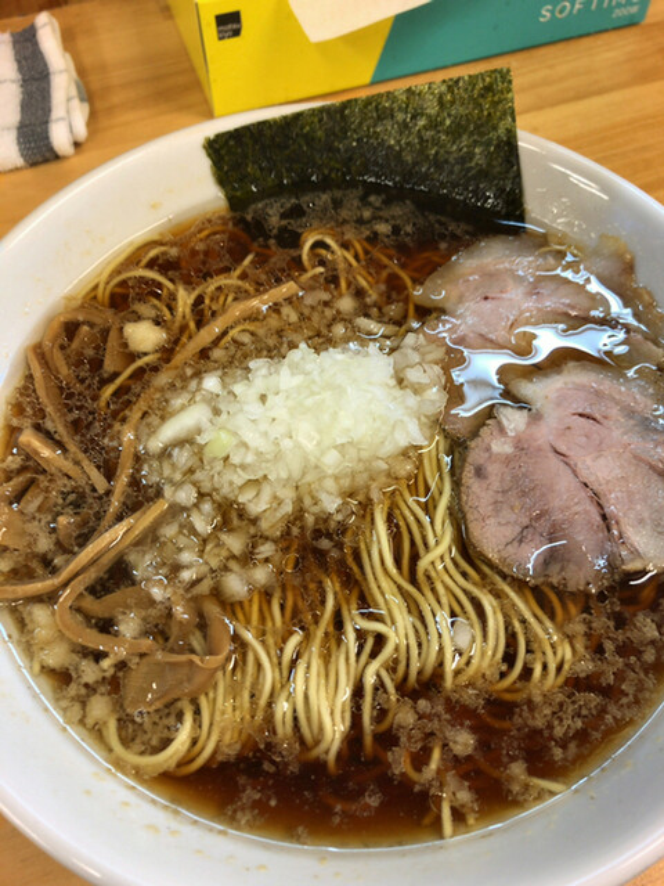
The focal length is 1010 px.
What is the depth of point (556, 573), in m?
0.295
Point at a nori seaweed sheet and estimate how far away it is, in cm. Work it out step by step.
Location: (388, 148)
Edges: (210, 157), (515, 143)
Size in pixels = √((515 - 210)² + (157 - 143)²) = 305 px
True size ≈ 10.0 cm
Depth = focal length × true size / size in pixels = 1010 × 10.0 / 305 = 33.1 cm
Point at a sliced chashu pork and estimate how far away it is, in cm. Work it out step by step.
Location: (520, 292)
Edges: (415, 295), (625, 284)
Size in pixels = √((625 - 415)² + (295 - 284)²) = 210 px
True size ≈ 6.8 cm
Depth = focal length × true size / size in pixels = 1010 × 6.8 / 210 = 32.7 cm
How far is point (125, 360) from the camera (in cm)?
32.0
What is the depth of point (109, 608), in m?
0.283
